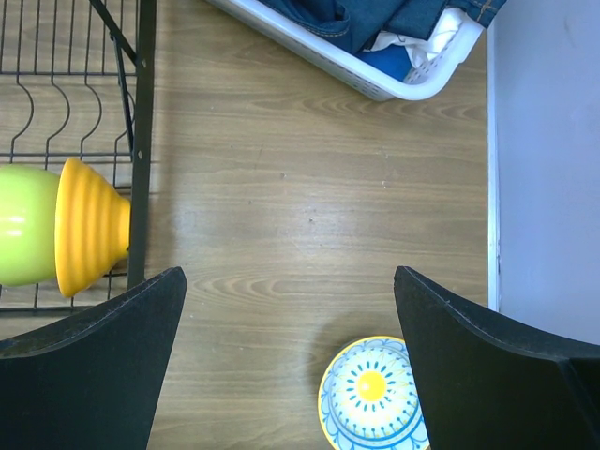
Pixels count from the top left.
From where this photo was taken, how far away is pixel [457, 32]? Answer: Seen from the camera, pixel [457, 32] lies at a depth of 34.5 centimetres.
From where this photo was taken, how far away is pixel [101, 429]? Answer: Seen from the camera, pixel [101, 429] lies at a depth of 8.8 centimetres.
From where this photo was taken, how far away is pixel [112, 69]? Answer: Seen from the camera, pixel [112, 69] lies at a depth of 41.9 centimetres.
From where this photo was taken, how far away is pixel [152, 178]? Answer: Seen from the camera, pixel [152, 178] lies at a depth of 41.1 centimetres.
